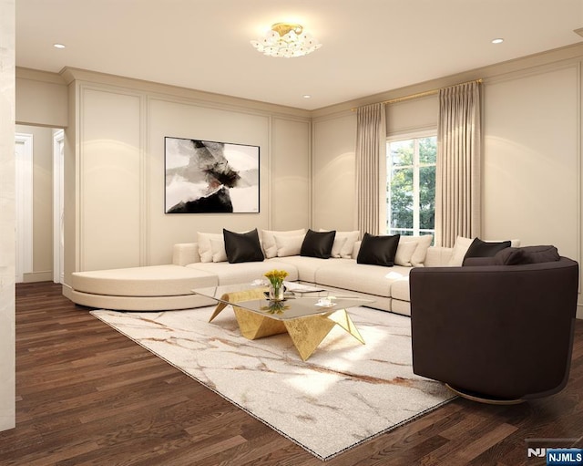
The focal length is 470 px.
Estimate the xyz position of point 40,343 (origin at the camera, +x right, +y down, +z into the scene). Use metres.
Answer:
(-2.07, 0.91, 3.85)

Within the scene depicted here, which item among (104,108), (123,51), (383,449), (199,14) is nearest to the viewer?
(383,449)

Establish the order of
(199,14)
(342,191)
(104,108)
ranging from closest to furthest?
(199,14) < (104,108) < (342,191)

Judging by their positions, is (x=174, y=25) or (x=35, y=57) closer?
(x=174, y=25)

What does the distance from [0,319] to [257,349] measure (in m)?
1.88

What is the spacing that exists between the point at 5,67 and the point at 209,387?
2054 mm

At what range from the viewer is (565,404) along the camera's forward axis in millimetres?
2588

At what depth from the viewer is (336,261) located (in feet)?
20.4

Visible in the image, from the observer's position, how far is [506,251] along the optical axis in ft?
8.49

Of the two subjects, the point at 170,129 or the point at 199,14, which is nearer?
the point at 199,14

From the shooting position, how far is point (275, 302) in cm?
385

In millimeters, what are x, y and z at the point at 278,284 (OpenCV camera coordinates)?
(-110, 424, 3869)

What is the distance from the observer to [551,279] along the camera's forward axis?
2.38 m

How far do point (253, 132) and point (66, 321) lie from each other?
3.74 m

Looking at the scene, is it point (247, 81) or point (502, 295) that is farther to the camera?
point (247, 81)

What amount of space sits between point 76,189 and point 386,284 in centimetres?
372

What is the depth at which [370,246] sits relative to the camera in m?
5.84

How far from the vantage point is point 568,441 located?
2.18 metres

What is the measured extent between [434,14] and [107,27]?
284cm

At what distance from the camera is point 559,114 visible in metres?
4.73

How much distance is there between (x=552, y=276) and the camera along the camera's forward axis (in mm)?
2383

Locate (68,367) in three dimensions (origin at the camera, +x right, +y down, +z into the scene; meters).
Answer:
(-1.56, 0.94, 3.26)

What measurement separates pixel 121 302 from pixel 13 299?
2752mm
